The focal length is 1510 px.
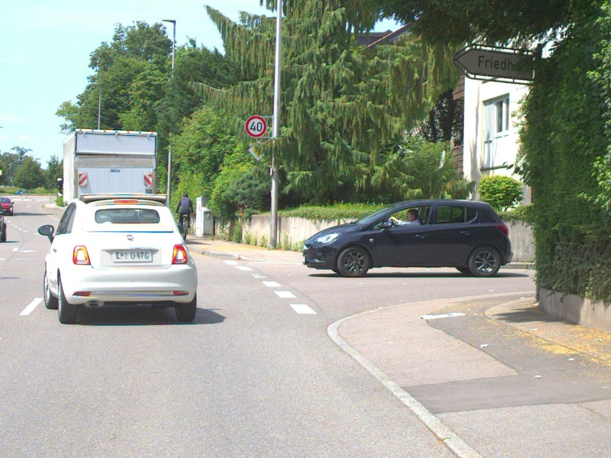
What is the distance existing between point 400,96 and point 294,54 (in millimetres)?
4813

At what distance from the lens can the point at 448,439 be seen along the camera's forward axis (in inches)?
370

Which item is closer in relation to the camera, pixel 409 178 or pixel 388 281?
pixel 388 281

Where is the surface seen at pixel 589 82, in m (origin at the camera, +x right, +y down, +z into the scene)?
(2.76, -1.41, 14.71)

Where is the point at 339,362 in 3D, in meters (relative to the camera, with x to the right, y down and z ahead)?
(0.31, 1.22, 13.81)

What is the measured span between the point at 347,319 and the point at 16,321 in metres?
4.05

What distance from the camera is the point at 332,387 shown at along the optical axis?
11.9 meters

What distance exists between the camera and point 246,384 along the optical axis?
40.0ft

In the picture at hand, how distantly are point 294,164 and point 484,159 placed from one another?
8.92 meters

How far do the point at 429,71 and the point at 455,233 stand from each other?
1374cm

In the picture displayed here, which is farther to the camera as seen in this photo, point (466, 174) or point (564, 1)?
point (466, 174)

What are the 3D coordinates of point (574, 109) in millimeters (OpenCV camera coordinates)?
(2718, -1201, 15289)

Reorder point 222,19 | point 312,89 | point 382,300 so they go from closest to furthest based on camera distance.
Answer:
point 382,300 → point 312,89 → point 222,19

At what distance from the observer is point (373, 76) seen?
145 feet

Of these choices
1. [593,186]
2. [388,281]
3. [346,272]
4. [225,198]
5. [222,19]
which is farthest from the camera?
[225,198]

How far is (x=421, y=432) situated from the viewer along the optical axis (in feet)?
32.2

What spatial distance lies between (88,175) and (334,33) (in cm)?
901

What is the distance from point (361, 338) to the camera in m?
16.0

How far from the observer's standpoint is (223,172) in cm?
5392

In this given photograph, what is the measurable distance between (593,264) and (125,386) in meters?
5.54

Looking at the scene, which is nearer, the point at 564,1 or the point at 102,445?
the point at 102,445

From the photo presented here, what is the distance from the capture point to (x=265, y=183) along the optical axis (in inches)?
1854

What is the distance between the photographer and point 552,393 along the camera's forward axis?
36.1 ft
